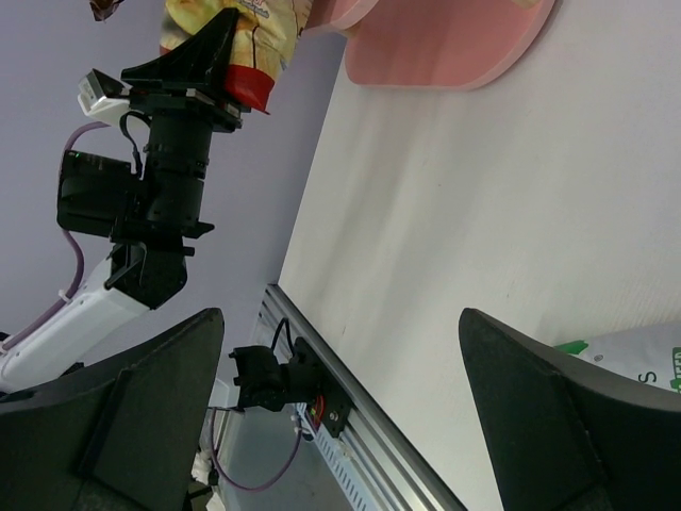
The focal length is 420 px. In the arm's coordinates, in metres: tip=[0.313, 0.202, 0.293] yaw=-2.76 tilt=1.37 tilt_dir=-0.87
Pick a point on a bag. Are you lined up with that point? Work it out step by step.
Bag: pixel (644, 356)
Spot straight below the gripper: (623, 348)
Offset right in the picture ≈ 0.013 m
Offset up in the picture ≈ -0.006 m
Picture right, in the arm's axes = (cos(yaw), sin(yaw)) = (cos(-2.76), sin(-2.76)) = (-0.928, -0.372)
Picture up, in the arm's axes = (-sin(yaw), cos(yaw)) = (0.372, -0.928)
Move = offset right × picture right + offset up × picture up = 0.013 × (-0.928, -0.372) + (-0.006) × (0.372, -0.928) = (-0.014, 0.001) m
Target = tip + move = (0.313, 0.202) + (-0.014, 0.001) = (0.299, 0.203) m
Length of the move = √((-0.014)² + 0.001²) = 0.014 m
Lined up (within 0.02 m)? 0.014 < 0.02, so yes
